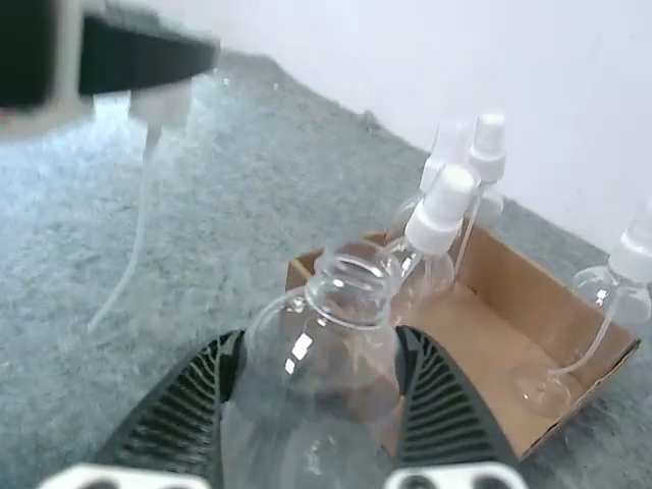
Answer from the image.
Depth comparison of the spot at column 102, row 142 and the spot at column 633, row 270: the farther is the spot at column 102, row 142.
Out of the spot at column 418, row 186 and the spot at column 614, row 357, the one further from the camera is the spot at column 418, row 186.
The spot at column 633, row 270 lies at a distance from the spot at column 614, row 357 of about 8 cm.
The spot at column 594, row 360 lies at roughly 29 cm from the camera.
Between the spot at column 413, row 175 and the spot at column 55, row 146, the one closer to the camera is the spot at column 55, row 146.
